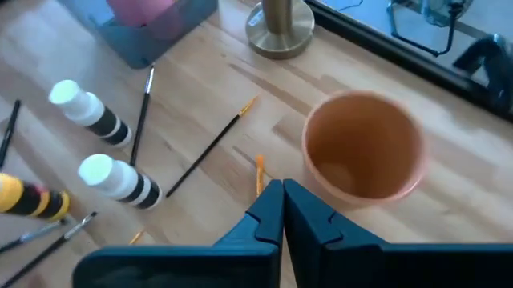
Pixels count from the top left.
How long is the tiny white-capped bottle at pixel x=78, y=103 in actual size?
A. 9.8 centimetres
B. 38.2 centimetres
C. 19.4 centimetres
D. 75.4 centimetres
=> A
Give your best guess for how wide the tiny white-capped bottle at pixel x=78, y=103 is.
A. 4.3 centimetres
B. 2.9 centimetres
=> B
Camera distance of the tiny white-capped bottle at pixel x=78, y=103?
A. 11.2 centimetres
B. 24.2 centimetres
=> B
